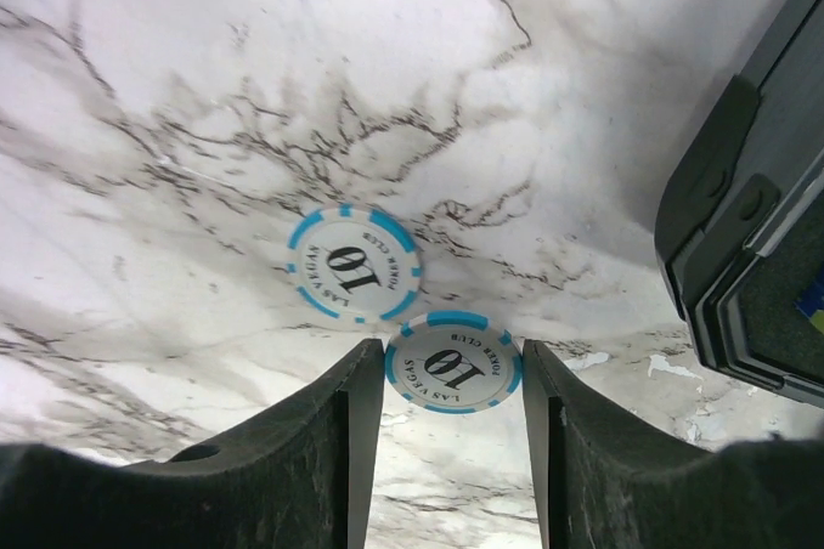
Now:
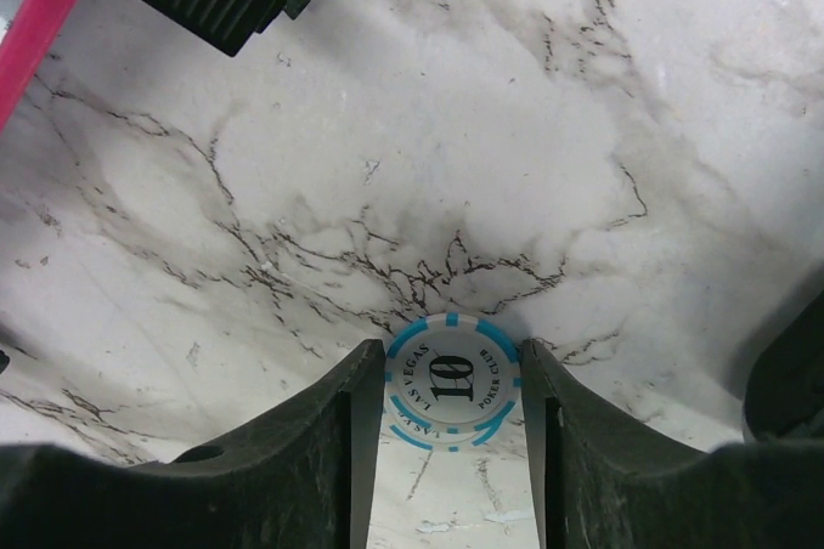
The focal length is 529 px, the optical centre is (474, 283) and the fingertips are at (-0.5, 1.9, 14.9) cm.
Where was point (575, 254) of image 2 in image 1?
[467, 101]
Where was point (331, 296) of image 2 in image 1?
[235, 185]
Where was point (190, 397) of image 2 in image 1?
[128, 315]
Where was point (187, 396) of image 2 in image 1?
[125, 314]
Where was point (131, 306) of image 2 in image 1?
[46, 225]
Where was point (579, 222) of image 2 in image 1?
[463, 64]
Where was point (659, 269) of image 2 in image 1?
[556, 104]
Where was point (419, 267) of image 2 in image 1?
[314, 139]
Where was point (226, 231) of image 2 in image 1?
[115, 127]
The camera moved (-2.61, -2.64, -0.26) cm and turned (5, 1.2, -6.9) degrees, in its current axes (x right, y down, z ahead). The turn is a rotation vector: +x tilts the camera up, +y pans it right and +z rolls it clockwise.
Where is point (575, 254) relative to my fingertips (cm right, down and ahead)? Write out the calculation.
Match in image 1: (467, 101)
Lens distortion: small
Corrected for the turn = (467, 101) rotated by (-5, -1.2, 6.9) degrees = (475, 151)
Shift in y = 151 − 254 = -103 px
Pixels from centre = 151 − 283 = -132 px
Depth = (focal length × move down − pixels from centre × move ahead) / shift = (529 × (-2.64) − (-132) × (-0.26)) / (-103) = (-1396.56 − 34.32) / (-103) = -1430.88 / (-103) = 13.9 cm
Right of the camera = (x − centre x) × depth / focal length = (575 − 474) × 13.9 / 529 = 2.7 cm
Down from the camera = (y − centre y) × depth / focal length = (254 − 283) × 13.9 / 529 = -0.8 cm
Offset = (right, down, depth) − fingertips = (2.7, -0.8, 13.9) − (-0.5, 1.9, 14.9) = (3.2, -2.7, -1.0) cm
Between the fingers? no
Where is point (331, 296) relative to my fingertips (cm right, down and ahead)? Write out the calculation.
Match in image 1: (235, 185)
Lens distortion: small
Corrected for the turn = (235, 185) rotated by (-5, -1.2, 6.9) degrees = (236, 203)
Shift in x = 236 − 331 = -95 px
Pixels from centre = 236 − 474 = -238 px
Depth = (focal length × move right − pixels from centre × move ahead) / shift = (529 × (-2.61) − (-238) × (-0.26)) / (-95) = (-1380.69 − 61.88) / (-95) = -1442.57 / (-95) = 15.2 cm
Right of the camera = (x − centre x) × depth / focal length = (331 − 474) × 15.2 / 529 = -4.1 cm
Down from the camera = (y − centre y) × depth / focal length = (296 − 283) × 15.2 / 529 = 0.4 cm
Offset = (right, down, depth) − fingertips = (-4.1, 0.4, 15.2) − (-0.5, 1.9, 14.9) = (-3.6, -1.5, 0.3) cm
Between the fingers? maybe
